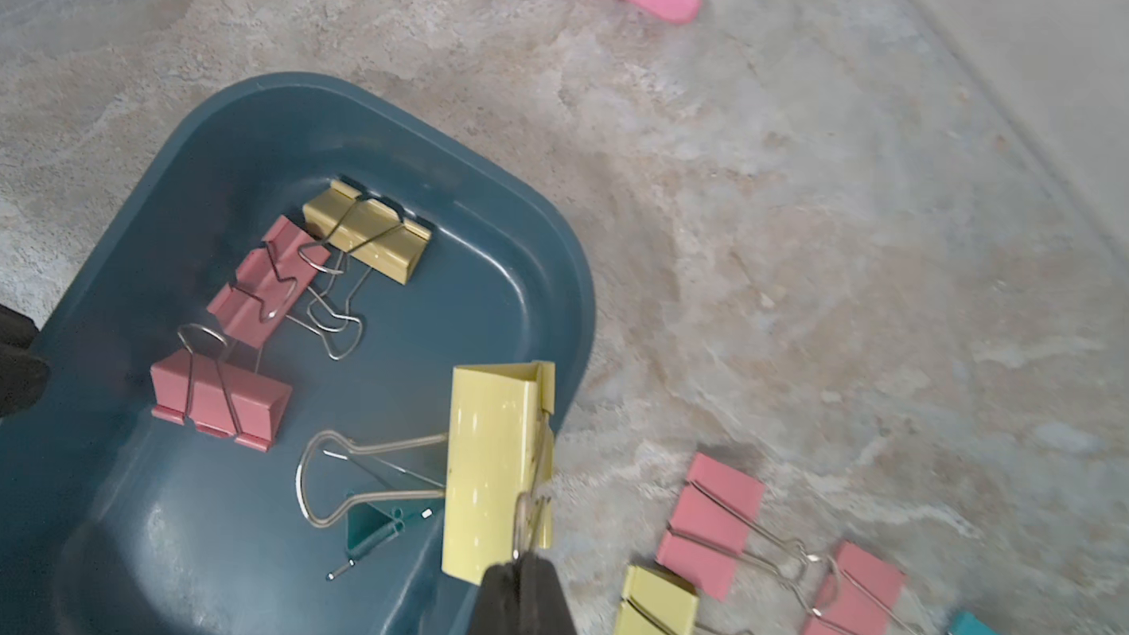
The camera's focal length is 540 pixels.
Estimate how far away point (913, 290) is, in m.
0.279
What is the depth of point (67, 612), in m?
0.214
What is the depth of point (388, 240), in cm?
23.5
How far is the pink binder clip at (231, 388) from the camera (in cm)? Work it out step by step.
Real size ≈ 5.3 cm
Opposite edges: (156, 363), (284, 407)
Size in the image = √((284 - 156)² + (407 - 363)²) = 135 px
Depth = focal length · real size / size in the image = 540 · 5.3 / 135 = 21.2 cm
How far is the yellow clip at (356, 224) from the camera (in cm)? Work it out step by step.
Real size ≈ 5.2 cm
Opposite edges: (313, 200), (419, 258)
Size in the image = √((419 - 313)² + (258 - 200)²) = 121 px
Depth = focal length · real size / size in the image = 540 · 5.2 / 121 = 23.2 cm
